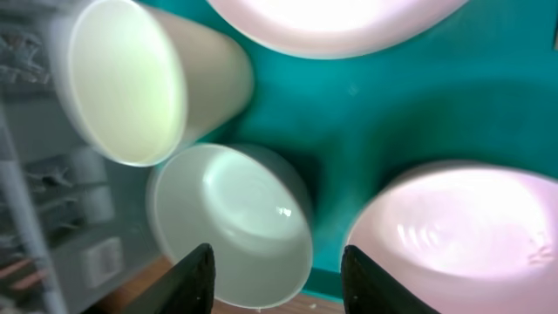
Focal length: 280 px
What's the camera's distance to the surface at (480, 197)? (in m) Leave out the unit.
0.159
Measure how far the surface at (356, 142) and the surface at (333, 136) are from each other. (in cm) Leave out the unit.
1.5
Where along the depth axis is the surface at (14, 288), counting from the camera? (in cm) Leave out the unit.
23.6
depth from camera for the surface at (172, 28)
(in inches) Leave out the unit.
4.8
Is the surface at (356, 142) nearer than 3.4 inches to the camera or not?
no
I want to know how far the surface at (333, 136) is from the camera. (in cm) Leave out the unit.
18.6
